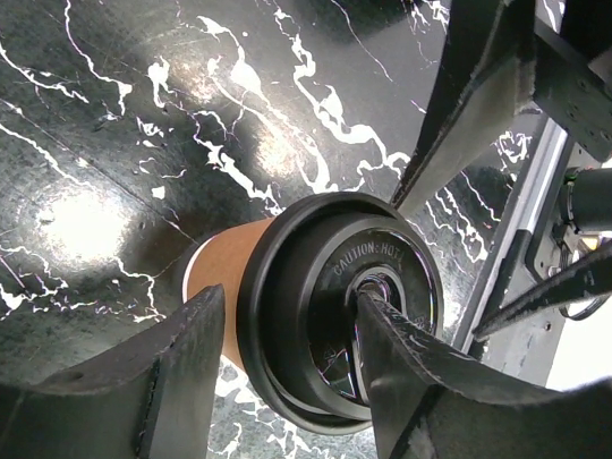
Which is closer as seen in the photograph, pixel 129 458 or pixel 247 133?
pixel 129 458

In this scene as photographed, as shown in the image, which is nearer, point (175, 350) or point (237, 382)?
point (175, 350)

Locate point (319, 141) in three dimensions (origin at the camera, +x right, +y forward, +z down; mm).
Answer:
(8, 271, -54)

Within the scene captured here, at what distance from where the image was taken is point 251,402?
0.242 m

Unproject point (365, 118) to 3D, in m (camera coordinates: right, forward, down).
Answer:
(0.039, 0.295, -0.073)

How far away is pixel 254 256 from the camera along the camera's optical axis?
0.143 m

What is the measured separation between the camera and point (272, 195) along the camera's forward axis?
0.251m

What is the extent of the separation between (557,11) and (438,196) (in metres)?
0.266

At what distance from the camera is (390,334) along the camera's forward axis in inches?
4.10

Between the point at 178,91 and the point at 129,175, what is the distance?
4.9cm

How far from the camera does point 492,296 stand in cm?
39.3

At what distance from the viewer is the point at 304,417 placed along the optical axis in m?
0.143

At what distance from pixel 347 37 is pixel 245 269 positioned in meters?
0.201

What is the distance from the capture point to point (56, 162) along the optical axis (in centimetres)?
18.6

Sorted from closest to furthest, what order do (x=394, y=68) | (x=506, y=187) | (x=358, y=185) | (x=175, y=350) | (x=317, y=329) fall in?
(x=175, y=350) → (x=317, y=329) → (x=358, y=185) → (x=394, y=68) → (x=506, y=187)

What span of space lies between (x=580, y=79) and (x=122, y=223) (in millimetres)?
189

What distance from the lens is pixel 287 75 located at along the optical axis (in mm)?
257

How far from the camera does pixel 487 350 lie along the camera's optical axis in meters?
0.382

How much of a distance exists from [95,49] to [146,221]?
7.9cm

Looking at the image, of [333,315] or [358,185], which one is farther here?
[358,185]

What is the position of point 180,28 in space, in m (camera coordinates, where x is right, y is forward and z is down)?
(-0.062, 0.219, -0.099)

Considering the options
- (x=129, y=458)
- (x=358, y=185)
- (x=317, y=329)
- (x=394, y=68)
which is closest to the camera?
(x=129, y=458)

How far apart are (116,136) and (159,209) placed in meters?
0.038
